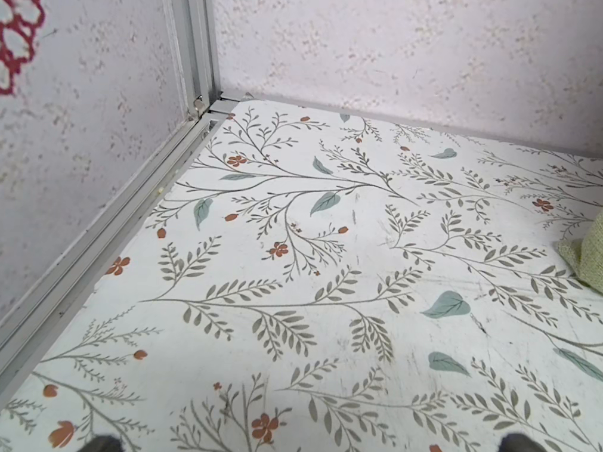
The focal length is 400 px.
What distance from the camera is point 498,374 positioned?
0.717 ft

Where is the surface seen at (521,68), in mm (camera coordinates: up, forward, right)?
(143, 379, 214)

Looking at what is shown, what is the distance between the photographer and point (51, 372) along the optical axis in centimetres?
22.1

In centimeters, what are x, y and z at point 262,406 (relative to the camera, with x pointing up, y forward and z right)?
(-8.8, 20.7, -2.0)

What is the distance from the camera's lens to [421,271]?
27.0 centimetres

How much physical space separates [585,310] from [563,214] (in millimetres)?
92

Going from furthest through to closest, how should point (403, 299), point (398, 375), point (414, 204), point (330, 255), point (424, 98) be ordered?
point (424, 98)
point (414, 204)
point (330, 255)
point (403, 299)
point (398, 375)

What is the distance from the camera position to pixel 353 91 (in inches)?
17.49

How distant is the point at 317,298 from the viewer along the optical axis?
255 millimetres

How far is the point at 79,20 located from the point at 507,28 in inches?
14.29

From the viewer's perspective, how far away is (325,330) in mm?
239

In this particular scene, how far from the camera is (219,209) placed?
0.313 meters

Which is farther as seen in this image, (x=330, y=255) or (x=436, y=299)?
(x=330, y=255)

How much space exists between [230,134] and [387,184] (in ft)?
0.512

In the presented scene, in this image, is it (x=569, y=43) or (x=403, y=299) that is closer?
(x=403, y=299)

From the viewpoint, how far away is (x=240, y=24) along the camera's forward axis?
439mm

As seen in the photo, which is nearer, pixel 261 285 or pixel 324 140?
pixel 261 285

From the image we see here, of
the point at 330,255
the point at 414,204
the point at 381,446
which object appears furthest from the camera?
the point at 414,204

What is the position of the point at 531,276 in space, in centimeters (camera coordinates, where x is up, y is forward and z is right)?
(-3.3, 26.8, 15.8)

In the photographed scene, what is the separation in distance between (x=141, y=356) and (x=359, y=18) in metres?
0.347

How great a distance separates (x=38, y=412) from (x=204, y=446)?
0.086 metres

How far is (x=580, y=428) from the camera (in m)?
0.198

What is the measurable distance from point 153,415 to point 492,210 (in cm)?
27.3
